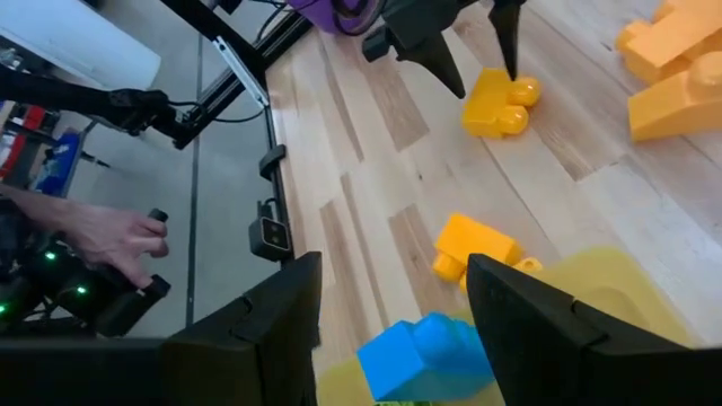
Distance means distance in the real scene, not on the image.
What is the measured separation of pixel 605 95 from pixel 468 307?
227mm

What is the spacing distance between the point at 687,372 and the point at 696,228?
29.2 centimetres

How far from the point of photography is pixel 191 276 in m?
2.235

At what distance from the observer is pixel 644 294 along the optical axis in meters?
0.259

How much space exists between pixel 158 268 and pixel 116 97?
208.2 centimetres

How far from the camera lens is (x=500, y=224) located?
13.44 inches

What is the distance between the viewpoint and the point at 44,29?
3346 millimetres

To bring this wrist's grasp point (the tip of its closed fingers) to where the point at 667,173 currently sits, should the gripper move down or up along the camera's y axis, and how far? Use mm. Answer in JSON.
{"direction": "up", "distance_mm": 43}

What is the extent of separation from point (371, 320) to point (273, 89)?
501 mm

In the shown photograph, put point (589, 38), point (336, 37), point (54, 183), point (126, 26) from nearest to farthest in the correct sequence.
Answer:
point (589, 38) < point (336, 37) < point (54, 183) < point (126, 26)

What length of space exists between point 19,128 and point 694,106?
4.554 m

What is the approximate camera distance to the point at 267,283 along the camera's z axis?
83 millimetres

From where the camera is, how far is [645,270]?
26.4 centimetres

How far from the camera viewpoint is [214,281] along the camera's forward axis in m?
2.065

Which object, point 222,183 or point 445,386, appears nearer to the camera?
point 445,386

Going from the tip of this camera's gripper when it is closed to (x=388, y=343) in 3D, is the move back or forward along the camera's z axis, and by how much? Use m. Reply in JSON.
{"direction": "forward", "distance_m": 0.109}

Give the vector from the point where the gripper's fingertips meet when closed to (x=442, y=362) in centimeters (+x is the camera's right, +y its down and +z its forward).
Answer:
(3.5, 7.1, 10.0)

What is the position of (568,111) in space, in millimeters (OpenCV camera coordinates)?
(194, -89, 344)

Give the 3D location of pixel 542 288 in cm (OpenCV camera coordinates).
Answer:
(4.0, 1.8, 8.1)

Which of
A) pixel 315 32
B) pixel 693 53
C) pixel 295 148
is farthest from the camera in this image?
pixel 315 32

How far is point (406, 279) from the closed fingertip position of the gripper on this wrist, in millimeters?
276

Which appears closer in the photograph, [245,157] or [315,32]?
[315,32]

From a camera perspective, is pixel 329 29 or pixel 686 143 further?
pixel 329 29

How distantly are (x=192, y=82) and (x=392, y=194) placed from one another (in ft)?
11.895

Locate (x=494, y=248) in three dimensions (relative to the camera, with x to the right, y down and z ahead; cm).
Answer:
(11.0, 3.6, 30.4)

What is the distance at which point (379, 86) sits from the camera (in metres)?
0.521

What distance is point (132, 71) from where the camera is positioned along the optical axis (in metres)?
3.885
